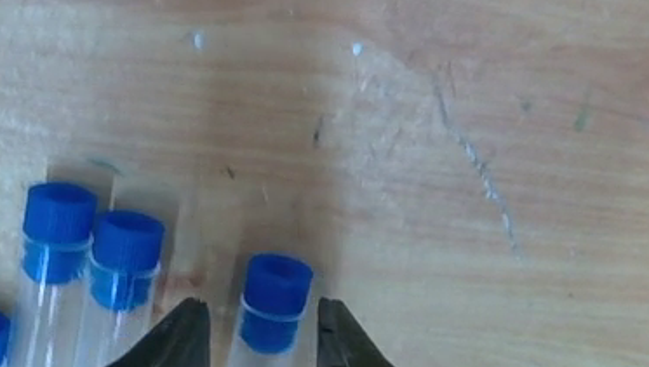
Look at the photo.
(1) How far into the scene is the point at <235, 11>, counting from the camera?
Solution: approx. 0.137 meters
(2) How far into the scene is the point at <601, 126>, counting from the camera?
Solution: approx. 0.150 meters
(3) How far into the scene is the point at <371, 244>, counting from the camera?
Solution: approx. 0.152 meters
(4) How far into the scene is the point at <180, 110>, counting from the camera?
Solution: approx. 0.141 meters
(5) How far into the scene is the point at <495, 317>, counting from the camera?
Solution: approx. 0.160 meters
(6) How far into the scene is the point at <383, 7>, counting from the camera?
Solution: approx. 0.139 meters
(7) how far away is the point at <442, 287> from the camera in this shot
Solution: approx. 0.157 meters
